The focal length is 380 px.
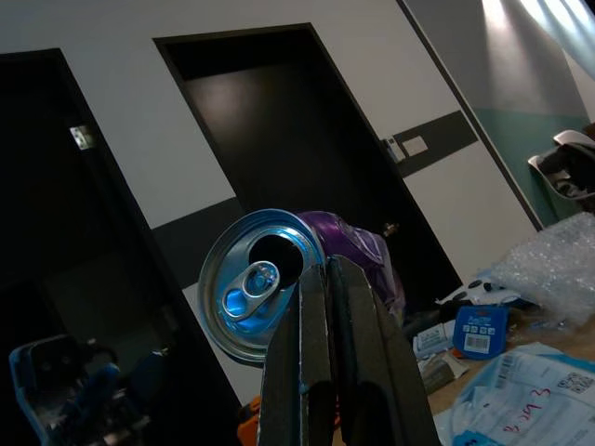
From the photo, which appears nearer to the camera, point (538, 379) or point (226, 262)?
point (226, 262)

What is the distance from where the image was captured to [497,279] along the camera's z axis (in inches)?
20.51

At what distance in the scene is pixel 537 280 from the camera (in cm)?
46.6

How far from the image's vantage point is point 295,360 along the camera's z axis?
0.234 ft

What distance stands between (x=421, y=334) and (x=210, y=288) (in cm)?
63.0

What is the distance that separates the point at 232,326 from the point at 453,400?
1.448 feet

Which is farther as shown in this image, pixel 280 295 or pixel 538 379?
pixel 538 379

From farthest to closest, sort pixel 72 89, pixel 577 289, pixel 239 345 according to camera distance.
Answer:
pixel 72 89 > pixel 577 289 > pixel 239 345

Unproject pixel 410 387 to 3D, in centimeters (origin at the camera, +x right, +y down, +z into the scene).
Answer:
(2.0, 2.9, 6.7)

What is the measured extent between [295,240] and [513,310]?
588 millimetres

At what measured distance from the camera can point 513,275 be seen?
496 millimetres

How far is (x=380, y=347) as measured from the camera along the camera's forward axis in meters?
0.071

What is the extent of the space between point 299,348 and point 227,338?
6.3 centimetres

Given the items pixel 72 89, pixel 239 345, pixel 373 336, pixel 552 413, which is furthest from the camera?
pixel 72 89

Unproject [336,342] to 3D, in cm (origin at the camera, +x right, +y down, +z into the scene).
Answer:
(0.8, 2.5, 7.7)

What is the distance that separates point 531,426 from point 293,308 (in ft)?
1.098

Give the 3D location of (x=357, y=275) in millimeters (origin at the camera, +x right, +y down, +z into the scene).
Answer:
(15, 13, 92)

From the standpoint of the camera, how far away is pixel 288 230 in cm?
13.4

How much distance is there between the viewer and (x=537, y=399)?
33.2 cm

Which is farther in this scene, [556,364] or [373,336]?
[556,364]

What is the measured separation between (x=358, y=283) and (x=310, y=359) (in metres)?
0.025

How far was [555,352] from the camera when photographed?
367mm

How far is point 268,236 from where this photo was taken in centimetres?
13.9
